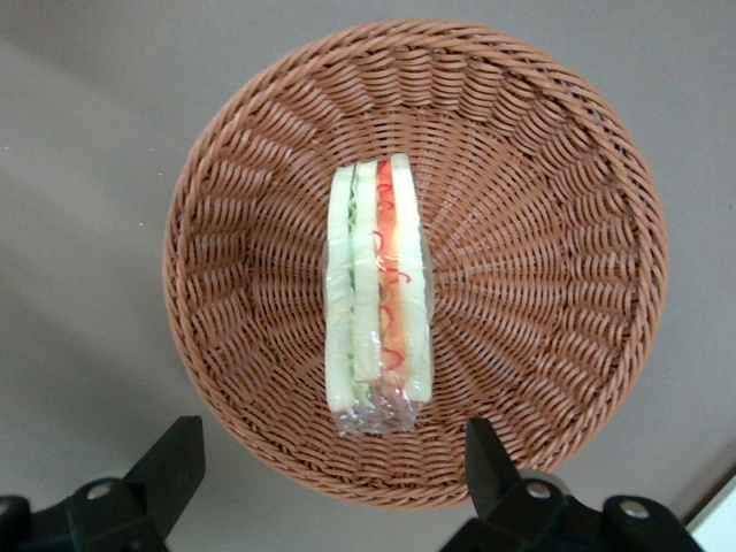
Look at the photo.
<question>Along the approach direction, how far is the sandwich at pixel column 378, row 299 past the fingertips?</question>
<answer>6.1 cm</answer>
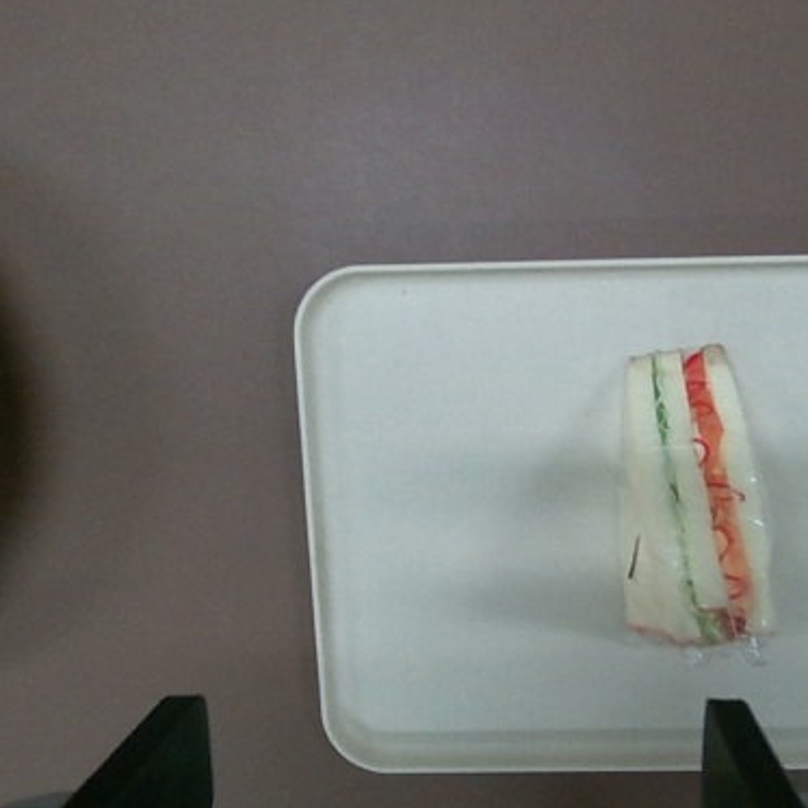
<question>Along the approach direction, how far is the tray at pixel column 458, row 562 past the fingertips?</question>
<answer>26.9 cm</answer>
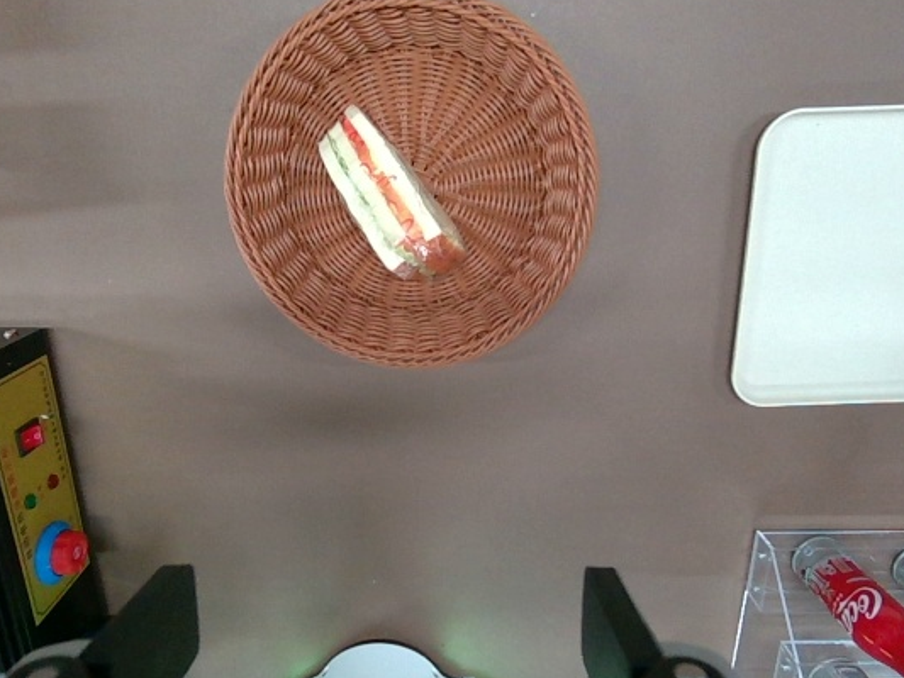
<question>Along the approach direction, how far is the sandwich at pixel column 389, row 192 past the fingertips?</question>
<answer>33.9 cm</answer>
